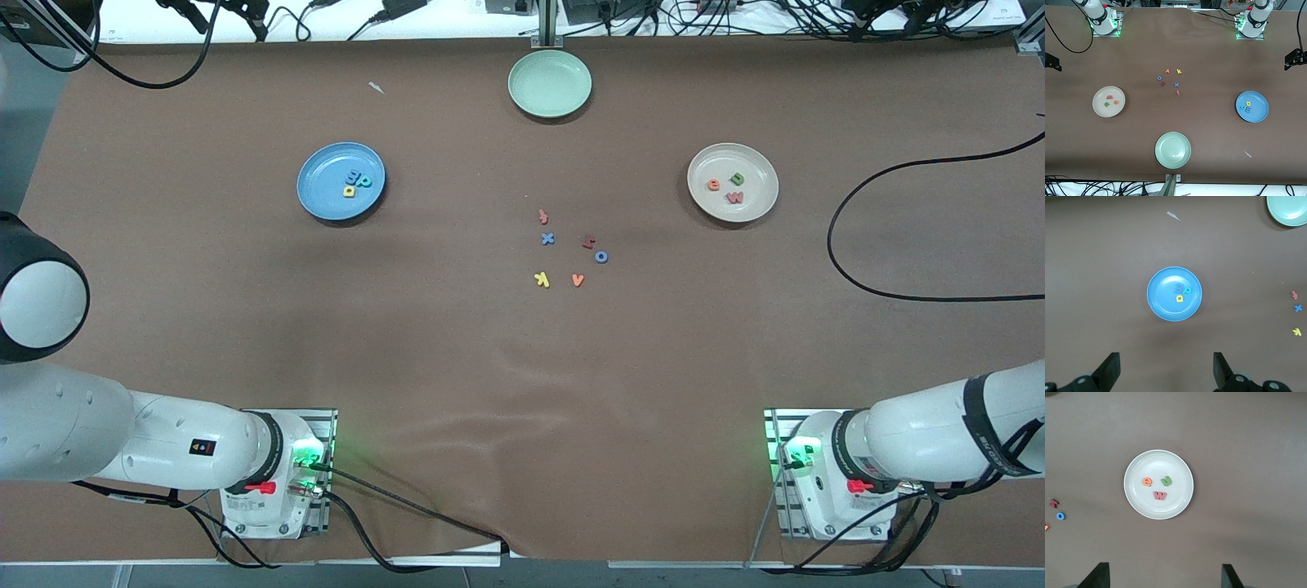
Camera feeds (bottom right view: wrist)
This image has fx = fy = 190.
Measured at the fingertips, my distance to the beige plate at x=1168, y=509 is 405 mm.
